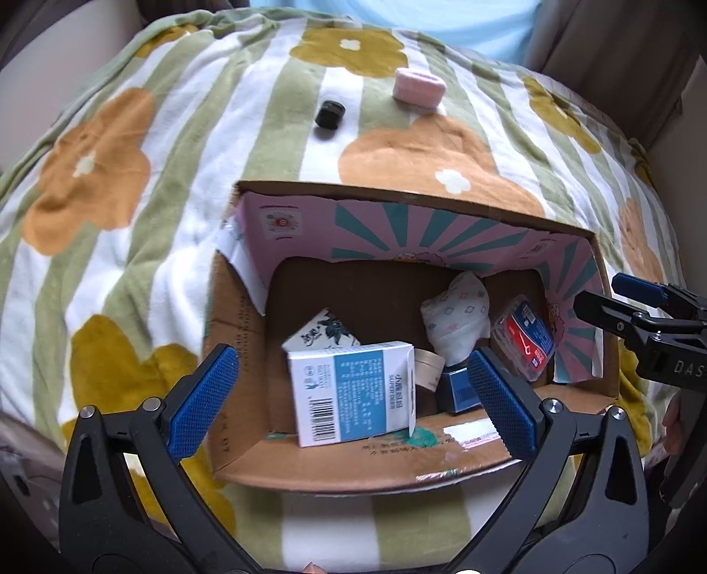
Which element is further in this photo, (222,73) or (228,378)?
(222,73)

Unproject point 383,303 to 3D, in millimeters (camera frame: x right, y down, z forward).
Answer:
(28, 14, 232)

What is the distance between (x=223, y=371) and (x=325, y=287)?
13.9 cm

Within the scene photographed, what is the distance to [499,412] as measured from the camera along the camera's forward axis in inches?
3.03

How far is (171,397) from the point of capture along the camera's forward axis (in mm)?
69

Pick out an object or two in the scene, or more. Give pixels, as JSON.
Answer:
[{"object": "small black cap", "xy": [328, 115]}, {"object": "patterned tissue pack", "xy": [325, 331]}, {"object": "white-and-blue carton", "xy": [353, 392]}, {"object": "pink band", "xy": [419, 87]}, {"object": "open cardboard box", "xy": [309, 472]}, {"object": "folded white cloth", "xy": [457, 315]}]

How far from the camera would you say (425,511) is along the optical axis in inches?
6.65

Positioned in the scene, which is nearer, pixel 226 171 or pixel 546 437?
pixel 546 437

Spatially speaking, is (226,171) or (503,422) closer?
(503,422)

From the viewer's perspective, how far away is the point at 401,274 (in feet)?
0.805

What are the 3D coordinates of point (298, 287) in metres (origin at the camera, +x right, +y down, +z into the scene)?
(-0.042, 0.000, 0.222)

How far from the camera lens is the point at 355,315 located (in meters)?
0.222

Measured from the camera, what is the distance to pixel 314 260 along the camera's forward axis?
23.2 cm

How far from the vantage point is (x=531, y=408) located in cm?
6.4

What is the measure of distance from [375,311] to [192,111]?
0.391 m

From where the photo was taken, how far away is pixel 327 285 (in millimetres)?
227

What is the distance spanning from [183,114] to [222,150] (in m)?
0.136

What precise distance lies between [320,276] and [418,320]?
3.71 inches
